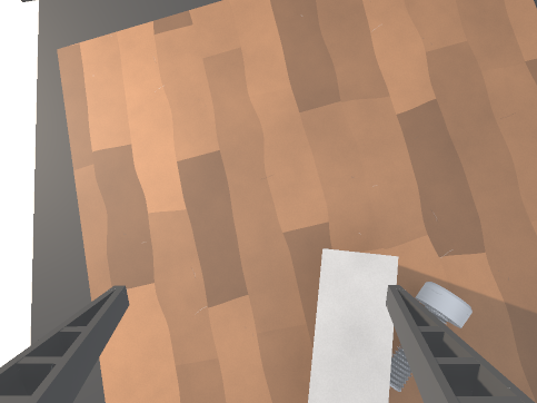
Checking alignment with the bolt at <444, 311>: does the arm go left or right? Format: JSON
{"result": "right"}
Checking alignment with the block at <351, 341>: does the arm go left or right? Format: JSON
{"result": "right"}
Checking alignment with point <289, 41>: does the arm go left or right? Format: JSON
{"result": "right"}
Checking alignment with point <126, 179>: does the arm go left or right? Format: JSON
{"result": "left"}
Checking alignment with point <326, 233>: does the arm go left or right? Format: JSON
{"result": "right"}
The bolt at <444, 311>: how far above or below the gripper axis, as the wrist camera sees it? Give it in meters. Format: JSON Use signs: + is down.
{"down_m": 0.053}
Along the approach axis, how far is the block at <351, 341> ahead of the jaws? Give it in meters. Format: JSON
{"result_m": 0.036}
